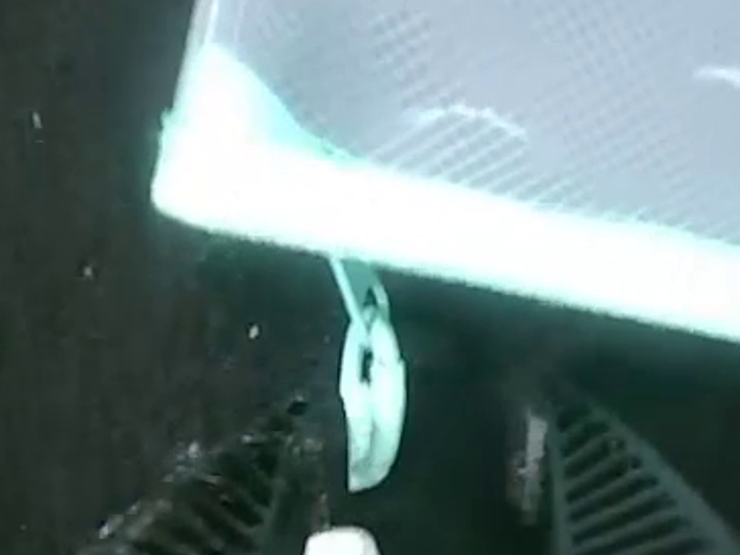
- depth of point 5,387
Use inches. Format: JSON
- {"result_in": 5.5}
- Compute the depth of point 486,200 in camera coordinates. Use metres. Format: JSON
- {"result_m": 0.128}
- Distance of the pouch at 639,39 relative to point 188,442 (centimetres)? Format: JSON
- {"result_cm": 8.8}
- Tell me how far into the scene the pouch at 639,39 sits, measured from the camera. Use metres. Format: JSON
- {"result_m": 0.127}
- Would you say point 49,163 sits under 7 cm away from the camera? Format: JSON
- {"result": false}
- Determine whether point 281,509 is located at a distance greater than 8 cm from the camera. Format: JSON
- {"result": true}
